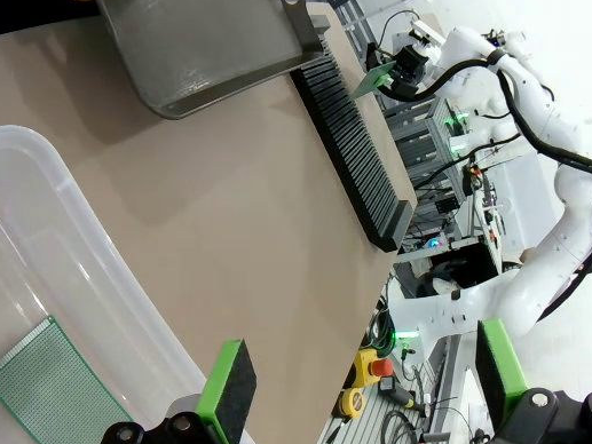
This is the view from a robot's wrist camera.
The box near (100, 274): more than 1 ft from the lens or not? (Y/N)
Answer: N.
From where this photo was taken, how far away is the spot at (259, 341)? Tell me briefly.
Answer: Depth: 1.6 ft.
depth of the spot at (437, 195)
Tell me briefly.
Answer: It's roughly 8.9 ft from the lens.
what's the real distance the spot at (259, 341) to the box near (100, 274)
Tell me briefly.
Answer: It comes to 0.9 ft.
What's the camera's distance to the spot at (488, 234)? Tell me briefly.
Answer: Somewhere near 8.4 ft.
